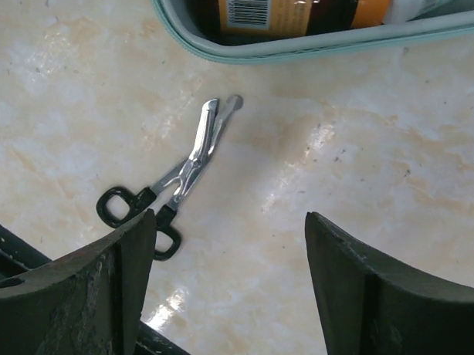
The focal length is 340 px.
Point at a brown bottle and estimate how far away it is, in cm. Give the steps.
Location: (269, 11)
Edges: (199, 13), (384, 13)
Apparent span = 384 - 199 = 185 px
Real span ~ 9.8 cm
Depth = focal length * real span / apparent span = 340 * 9.8 / 185 = 18.0 cm
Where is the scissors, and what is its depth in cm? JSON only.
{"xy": [184, 174], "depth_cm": 25.3}
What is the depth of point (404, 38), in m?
0.139
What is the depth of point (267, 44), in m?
0.146
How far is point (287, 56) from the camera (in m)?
0.145
